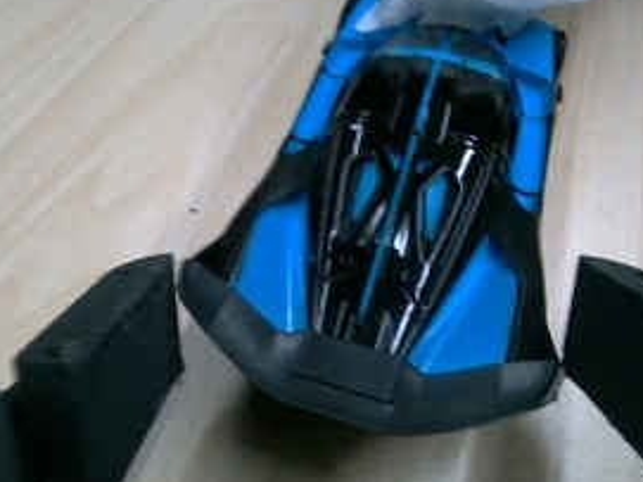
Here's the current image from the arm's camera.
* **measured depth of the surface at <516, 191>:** 11.4 centimeters
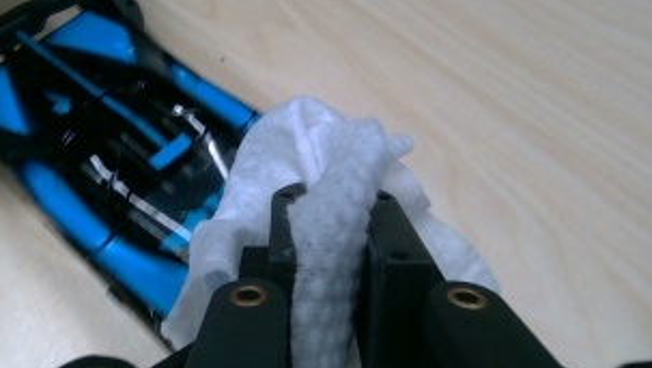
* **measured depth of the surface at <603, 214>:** 15.4 centimeters
